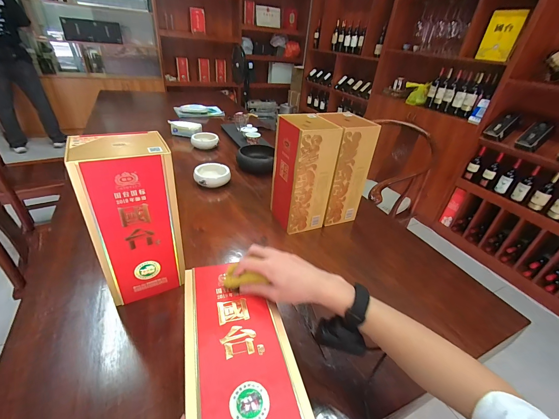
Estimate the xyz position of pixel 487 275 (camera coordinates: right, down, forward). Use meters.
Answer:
(1.751, 0.554, 2.235)

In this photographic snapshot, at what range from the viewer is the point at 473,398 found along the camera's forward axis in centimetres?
32.6

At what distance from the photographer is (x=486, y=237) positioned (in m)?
2.235

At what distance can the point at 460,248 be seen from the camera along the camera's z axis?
2364 mm

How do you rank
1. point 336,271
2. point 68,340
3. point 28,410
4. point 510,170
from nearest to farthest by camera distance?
point 28,410 → point 68,340 → point 336,271 → point 510,170

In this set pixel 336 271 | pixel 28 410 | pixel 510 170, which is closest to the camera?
pixel 28 410

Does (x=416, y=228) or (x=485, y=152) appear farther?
(x=416, y=228)

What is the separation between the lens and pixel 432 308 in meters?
0.598

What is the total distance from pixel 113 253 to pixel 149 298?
13.5cm

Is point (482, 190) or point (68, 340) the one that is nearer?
point (68, 340)

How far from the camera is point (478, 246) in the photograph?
225.0 centimetres

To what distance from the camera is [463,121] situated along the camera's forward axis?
203.5cm

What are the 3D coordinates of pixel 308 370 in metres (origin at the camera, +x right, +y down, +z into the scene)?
(0.051, 0.279, 0.461)

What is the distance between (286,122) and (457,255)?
2.438m

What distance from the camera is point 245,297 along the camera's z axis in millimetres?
427

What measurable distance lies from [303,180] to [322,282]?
342 millimetres

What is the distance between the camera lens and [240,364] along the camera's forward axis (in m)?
0.343

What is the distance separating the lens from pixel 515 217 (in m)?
2.068

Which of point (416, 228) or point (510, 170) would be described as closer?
point (510, 170)

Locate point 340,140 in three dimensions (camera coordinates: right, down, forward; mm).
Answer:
(152, -173, 665)

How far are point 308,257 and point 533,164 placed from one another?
214.9 centimetres

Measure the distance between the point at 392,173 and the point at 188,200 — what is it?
1.477 metres

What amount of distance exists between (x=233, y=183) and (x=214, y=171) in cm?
8.3
